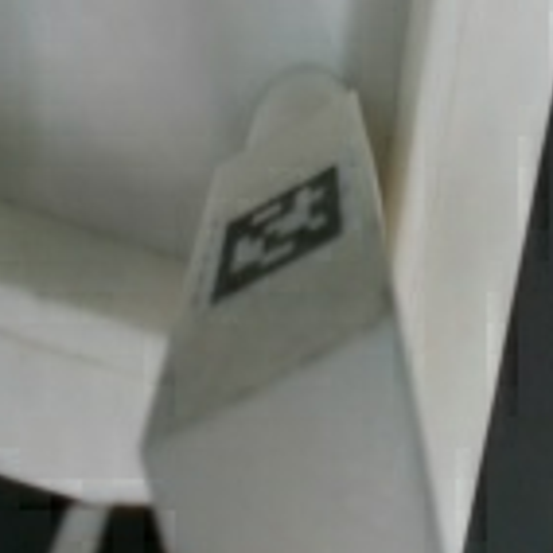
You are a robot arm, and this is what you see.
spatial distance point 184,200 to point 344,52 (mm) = 47
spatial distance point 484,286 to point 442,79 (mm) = 29
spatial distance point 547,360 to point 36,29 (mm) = 144
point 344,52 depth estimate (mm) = 151
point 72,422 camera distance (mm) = 148
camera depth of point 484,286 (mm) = 135
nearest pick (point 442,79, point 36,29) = point 442,79
